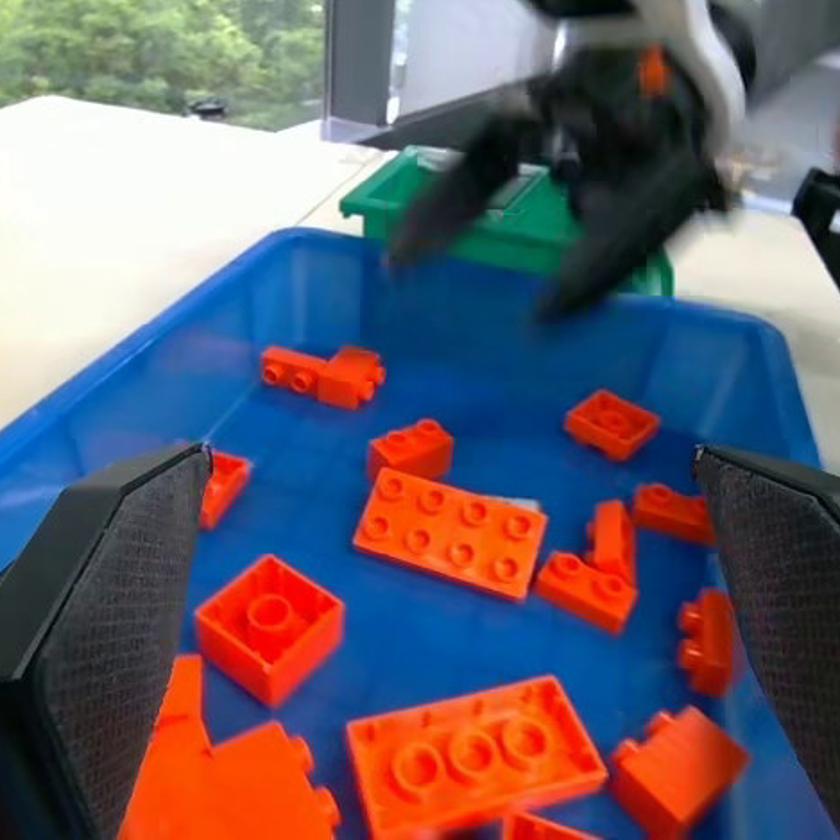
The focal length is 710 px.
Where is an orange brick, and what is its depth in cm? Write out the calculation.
Location: (443, 767)
Edge pixels: (358, 787), (586, 733)
Size in pixels = sqrt((586 - 358)^2 + (787 - 733)^2) = 234 px
Actual size: about 6.0 cm
Depth = focal length * actual size / size in pixels = 710 * 6.0 / 234 = 18.2 cm
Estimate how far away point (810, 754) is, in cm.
7.2
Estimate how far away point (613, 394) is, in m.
0.314
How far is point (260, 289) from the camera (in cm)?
31.3
